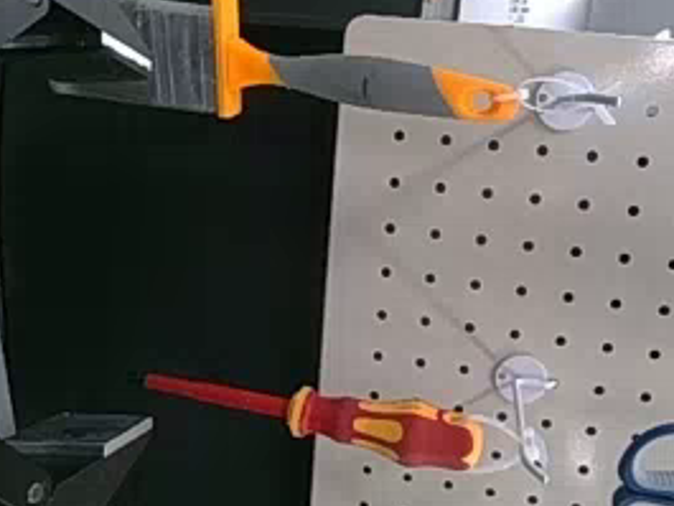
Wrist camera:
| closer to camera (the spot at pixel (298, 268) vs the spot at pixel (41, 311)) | The spot at pixel (298, 268) |
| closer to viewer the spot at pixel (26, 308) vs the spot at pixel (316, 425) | The spot at pixel (316, 425) |
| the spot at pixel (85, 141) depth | 420mm |
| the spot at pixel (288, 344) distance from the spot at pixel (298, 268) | 58mm |
